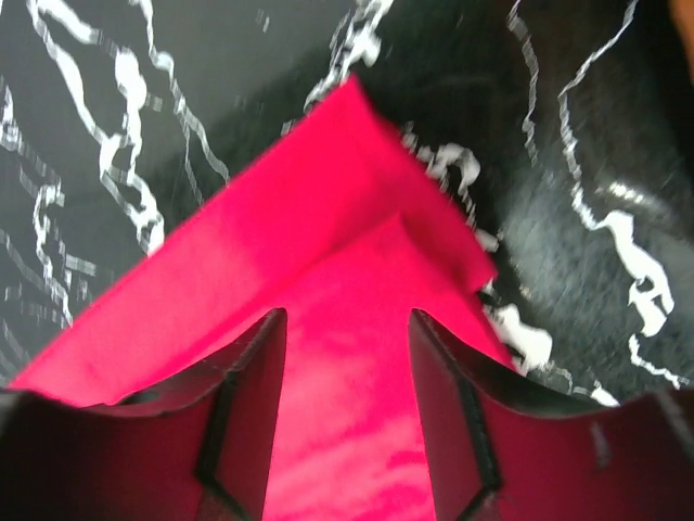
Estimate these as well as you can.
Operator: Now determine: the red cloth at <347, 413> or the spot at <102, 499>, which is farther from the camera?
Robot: The red cloth at <347, 413>.
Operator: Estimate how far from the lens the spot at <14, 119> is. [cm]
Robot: Around 19.3 centimeters.
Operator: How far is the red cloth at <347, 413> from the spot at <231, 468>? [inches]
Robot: Around 5.1 inches.
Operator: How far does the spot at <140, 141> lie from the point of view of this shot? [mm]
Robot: Around 183 millimeters.
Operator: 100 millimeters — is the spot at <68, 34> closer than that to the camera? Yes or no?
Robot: No.
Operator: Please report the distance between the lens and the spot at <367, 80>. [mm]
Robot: Around 156 millimeters.
